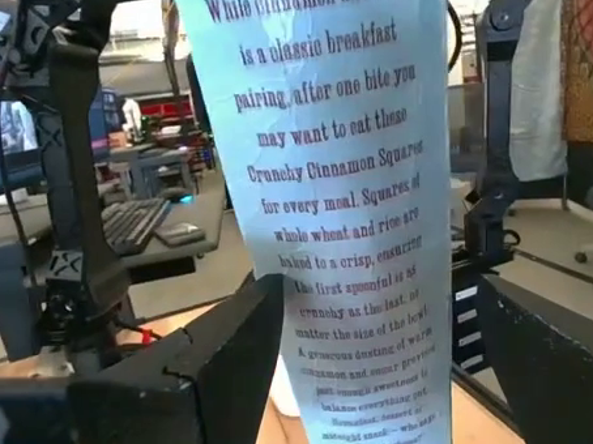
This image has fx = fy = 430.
[request] Give me the in-plane correction for aiming the gripper at the box at <359, 370>. (in cm) Roughly is fine.
[reply] I'd say 1 centimetre left and 3 centimetres down.
[request] From this vantage point, how far off is the box at <359, 370>? (in cm) Roughly is fine.
[reply] 12 centimetres, roughly.
